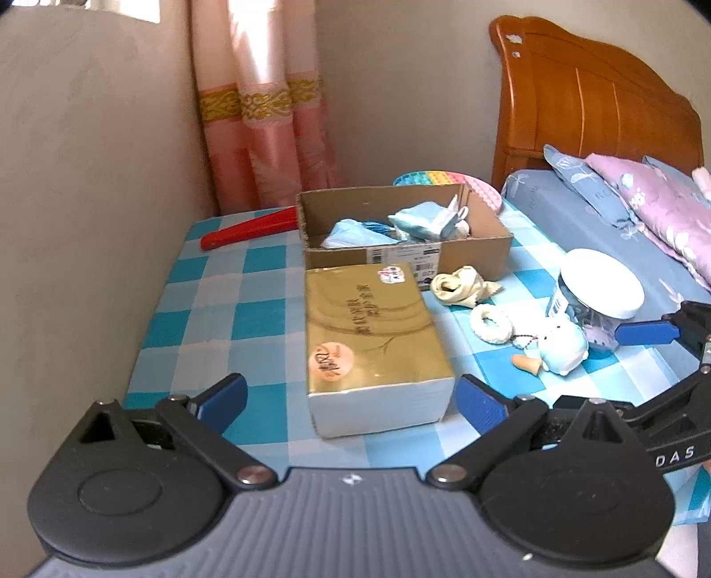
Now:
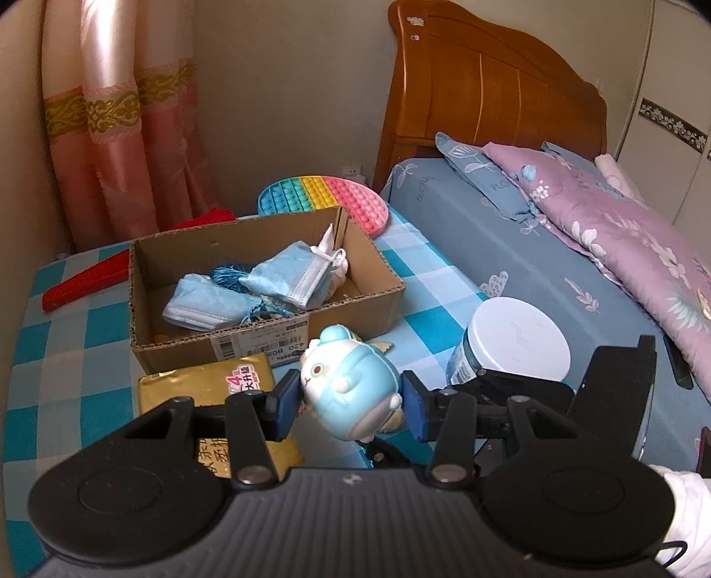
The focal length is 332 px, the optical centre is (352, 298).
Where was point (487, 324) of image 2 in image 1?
[574, 267]
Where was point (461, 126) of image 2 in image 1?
[567, 138]
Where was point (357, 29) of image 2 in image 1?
[464, 47]
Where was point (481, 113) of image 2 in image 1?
[584, 126]
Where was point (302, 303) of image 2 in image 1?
[436, 234]
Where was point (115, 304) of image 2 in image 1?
[271, 246]
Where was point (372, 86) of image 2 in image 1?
[484, 101]
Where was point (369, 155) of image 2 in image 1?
[485, 167]
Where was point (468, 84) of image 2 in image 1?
[569, 98]
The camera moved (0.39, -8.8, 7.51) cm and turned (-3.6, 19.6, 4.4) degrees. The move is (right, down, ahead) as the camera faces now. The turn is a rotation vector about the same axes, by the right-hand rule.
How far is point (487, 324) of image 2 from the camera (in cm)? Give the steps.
Match in image 1: (574, 267)
Lens distortion: too large to triangulate
Depth ≈ 25.2 cm
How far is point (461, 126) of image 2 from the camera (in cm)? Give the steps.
Match in image 1: (567, 138)
Lens distortion: too large to triangulate
Depth ≈ 105.6 cm
